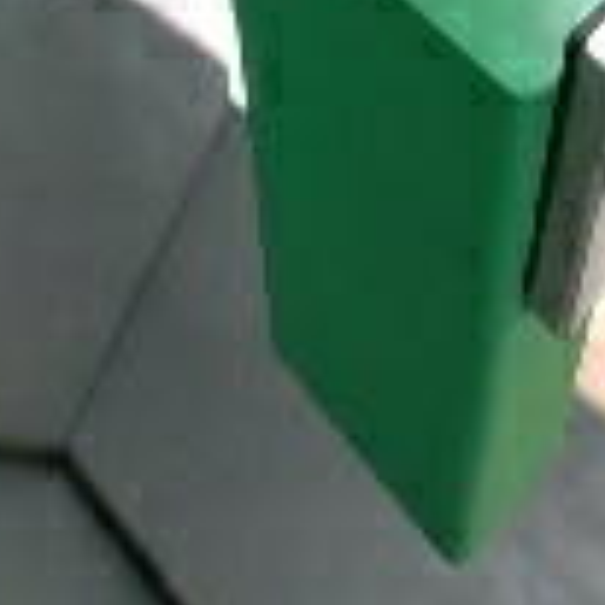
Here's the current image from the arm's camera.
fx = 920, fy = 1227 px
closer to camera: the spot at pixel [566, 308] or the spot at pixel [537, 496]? The spot at pixel [566, 308]
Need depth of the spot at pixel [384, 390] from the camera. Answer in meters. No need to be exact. Approx. 0.16 meters
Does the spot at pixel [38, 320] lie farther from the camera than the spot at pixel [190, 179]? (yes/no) No
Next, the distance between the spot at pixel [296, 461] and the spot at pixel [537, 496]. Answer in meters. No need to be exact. Approx. 0.11 meters
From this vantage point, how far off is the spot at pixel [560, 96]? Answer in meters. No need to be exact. Approx. 0.11 meters
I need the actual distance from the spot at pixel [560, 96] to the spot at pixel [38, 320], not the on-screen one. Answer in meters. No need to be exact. Approx. 0.37 meters
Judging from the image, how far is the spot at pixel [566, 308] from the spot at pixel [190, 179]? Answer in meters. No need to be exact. Approx. 0.45 meters
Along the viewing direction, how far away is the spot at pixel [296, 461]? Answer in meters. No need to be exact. Approx. 0.43 meters
